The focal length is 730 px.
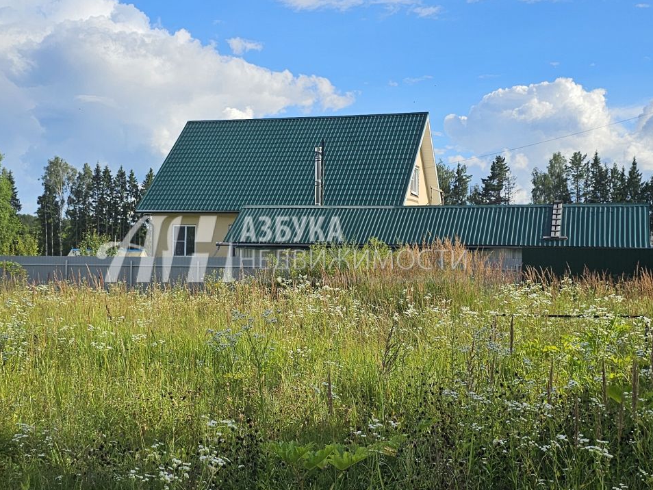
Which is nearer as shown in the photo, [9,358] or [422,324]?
[9,358]

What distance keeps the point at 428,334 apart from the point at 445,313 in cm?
66

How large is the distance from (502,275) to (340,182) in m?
18.9

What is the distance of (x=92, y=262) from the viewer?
21.6m

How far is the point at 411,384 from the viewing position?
16.7 feet

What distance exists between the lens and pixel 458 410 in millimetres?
4081

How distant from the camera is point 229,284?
1122 centimetres

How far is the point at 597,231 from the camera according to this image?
25.9 metres

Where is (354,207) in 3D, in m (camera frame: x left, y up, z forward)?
(-0.96, 1.34, 26.64)

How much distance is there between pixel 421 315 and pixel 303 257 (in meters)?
5.90

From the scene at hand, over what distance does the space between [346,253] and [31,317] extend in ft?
23.3

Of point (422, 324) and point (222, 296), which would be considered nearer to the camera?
point (422, 324)

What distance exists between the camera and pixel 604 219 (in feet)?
86.2

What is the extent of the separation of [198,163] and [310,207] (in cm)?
732

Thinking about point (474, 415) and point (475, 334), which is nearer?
point (474, 415)

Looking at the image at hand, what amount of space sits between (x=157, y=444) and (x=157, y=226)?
28.6 m

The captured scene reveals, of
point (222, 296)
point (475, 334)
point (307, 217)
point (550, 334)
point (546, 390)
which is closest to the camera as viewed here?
point (546, 390)

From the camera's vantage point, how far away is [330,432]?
168 inches

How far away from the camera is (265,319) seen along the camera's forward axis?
7555 mm

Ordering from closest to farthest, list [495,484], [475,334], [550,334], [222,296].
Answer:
[495,484] < [475,334] < [550,334] < [222,296]

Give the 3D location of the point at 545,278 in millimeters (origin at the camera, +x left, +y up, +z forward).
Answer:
(-3531, -554, 12129)

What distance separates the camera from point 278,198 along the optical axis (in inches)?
1171

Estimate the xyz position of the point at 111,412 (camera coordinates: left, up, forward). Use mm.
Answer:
(1402, -1088, 4679)
